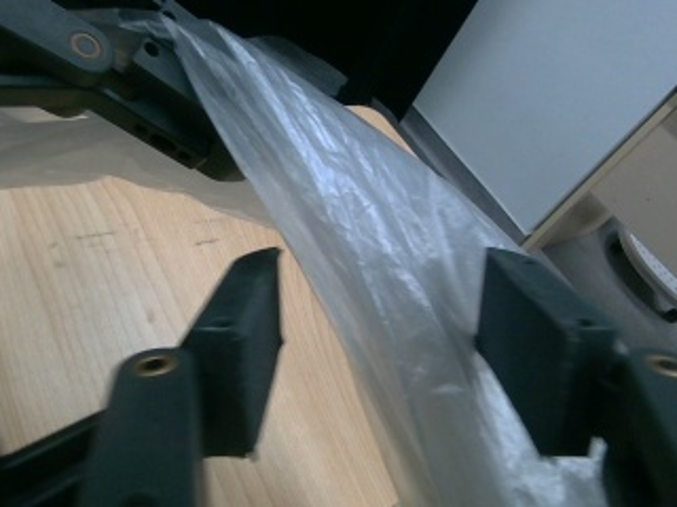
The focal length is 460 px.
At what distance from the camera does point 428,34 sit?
4.479ft

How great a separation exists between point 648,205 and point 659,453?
4.919 feet

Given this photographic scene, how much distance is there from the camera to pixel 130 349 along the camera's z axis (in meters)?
0.282

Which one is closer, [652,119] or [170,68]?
[170,68]

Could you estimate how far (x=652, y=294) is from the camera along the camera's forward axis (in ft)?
5.773

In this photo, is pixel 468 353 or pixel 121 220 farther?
pixel 121 220

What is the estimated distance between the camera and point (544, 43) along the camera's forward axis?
136.5 centimetres

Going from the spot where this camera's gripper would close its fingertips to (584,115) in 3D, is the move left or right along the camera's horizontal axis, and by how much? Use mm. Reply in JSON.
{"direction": "right", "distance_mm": 714}

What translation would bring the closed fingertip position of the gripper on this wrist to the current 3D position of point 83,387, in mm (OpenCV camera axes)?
(-154, 69, 147)

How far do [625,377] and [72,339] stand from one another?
29.0cm

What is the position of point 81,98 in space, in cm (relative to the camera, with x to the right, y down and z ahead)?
(-4.9, -3.0, 8.8)

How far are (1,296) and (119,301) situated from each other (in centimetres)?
6.4

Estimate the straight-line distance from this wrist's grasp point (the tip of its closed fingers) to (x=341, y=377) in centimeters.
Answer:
23.2

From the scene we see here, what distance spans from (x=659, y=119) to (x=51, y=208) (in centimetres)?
141.4

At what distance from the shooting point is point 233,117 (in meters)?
0.099

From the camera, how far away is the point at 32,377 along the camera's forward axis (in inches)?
9.96

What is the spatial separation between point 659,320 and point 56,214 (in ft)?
6.377

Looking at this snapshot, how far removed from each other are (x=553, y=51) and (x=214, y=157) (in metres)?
1.532

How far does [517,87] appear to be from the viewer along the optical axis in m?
1.462

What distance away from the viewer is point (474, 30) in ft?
4.978

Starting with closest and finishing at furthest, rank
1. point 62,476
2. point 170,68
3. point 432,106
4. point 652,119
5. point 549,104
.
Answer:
point 62,476 < point 170,68 < point 652,119 < point 549,104 < point 432,106

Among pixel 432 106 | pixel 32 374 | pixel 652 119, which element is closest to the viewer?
pixel 32 374

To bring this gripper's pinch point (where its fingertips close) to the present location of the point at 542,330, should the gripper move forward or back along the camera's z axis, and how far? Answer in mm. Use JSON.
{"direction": "back", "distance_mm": 38}

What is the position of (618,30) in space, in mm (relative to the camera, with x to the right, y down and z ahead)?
(754, -601, 1218)

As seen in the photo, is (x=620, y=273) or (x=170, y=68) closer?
(x=170, y=68)

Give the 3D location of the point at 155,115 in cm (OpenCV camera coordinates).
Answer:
(-3.7, -2.8, 9.4)

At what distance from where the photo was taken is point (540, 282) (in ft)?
0.276
